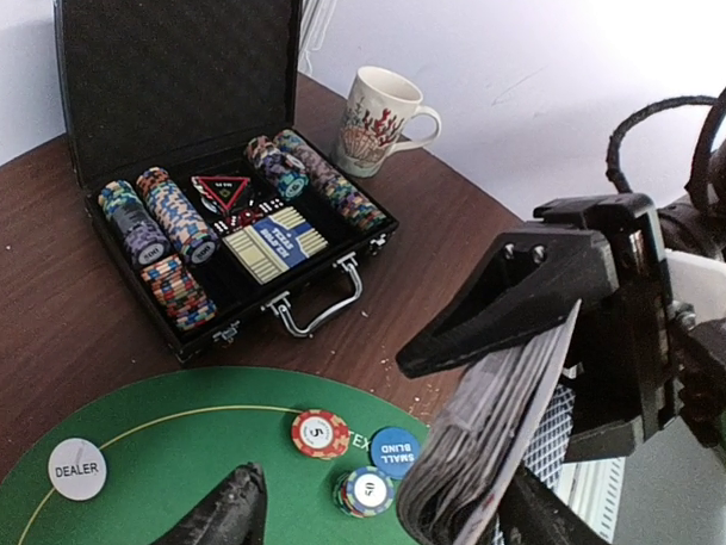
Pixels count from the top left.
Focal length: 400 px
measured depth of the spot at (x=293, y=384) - 33.6 cm.
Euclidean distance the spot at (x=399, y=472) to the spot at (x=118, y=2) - 49.7 cm.
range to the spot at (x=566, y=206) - 14.5 cm.
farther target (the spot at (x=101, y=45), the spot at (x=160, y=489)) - The spot at (x=101, y=45).
